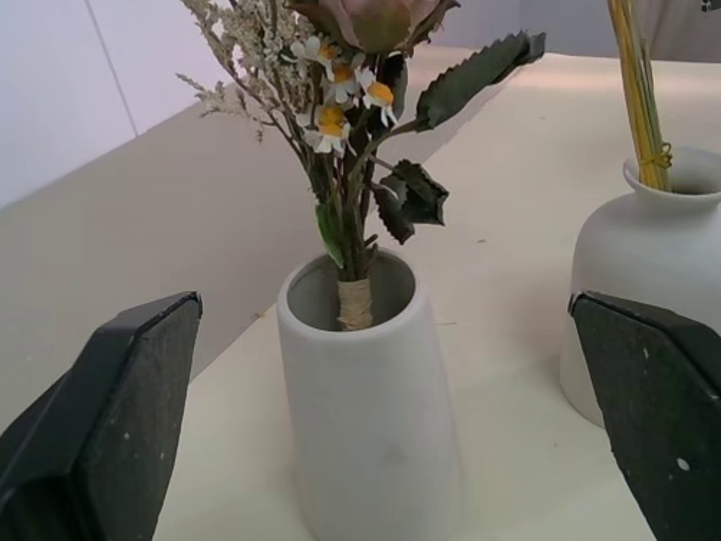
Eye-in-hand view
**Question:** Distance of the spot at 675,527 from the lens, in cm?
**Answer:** 7.7 centimeters from the camera.

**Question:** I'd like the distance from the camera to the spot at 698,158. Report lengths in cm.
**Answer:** It's about 25.9 centimeters away.

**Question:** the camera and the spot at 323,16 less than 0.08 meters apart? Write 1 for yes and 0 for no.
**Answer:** 0

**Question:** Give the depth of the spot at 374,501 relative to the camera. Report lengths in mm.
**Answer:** It's roughly 236 millimeters from the lens.

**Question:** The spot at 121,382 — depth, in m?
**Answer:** Maybe 0.067 meters.

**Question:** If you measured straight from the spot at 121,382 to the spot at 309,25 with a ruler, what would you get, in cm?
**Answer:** Close to 13.9 centimeters.

